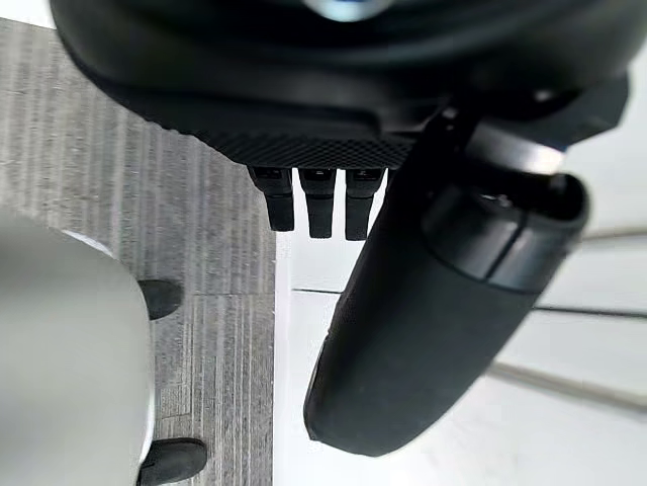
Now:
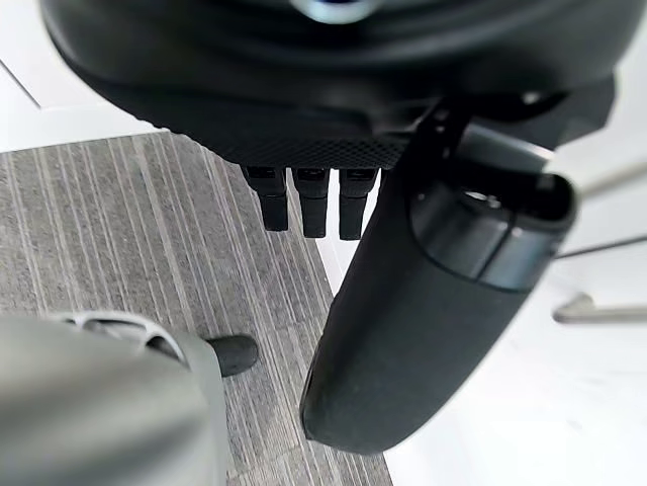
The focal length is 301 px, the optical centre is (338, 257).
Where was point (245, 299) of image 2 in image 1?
[182, 253]
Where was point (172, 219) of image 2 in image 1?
[132, 146]
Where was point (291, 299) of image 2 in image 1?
[232, 269]
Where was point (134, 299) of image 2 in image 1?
[62, 213]
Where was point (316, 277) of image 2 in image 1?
[265, 257]
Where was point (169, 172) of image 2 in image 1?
hidden
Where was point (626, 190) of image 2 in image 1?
hidden
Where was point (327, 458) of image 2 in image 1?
[214, 433]
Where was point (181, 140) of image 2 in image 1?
hidden
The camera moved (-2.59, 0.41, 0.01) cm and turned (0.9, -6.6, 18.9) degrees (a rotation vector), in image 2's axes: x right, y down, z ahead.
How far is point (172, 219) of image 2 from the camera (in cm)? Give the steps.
In image 1: (132, 146)
Lens distortion: small
Corrected for the turn = (132, 146) rotated by (-0.9, 6.6, -18.9) degrees = (158, 221)
Parallax in x = 158 - 172 = -14 px
Pixels from centre = 158 - 338 = -180 px
Depth = (focal length · move right - pixels from centre · move ahead) / parallax = (301 · (-2.59) - (-180) · 0.01) / (-14) = (-779.59 - (-1.8)) / (-14) = -777.79 / (-14) = 55.6 cm
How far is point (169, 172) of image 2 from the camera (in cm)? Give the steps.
In image 1: hidden, so can't triangulate
Depth ≈ 57.2 cm
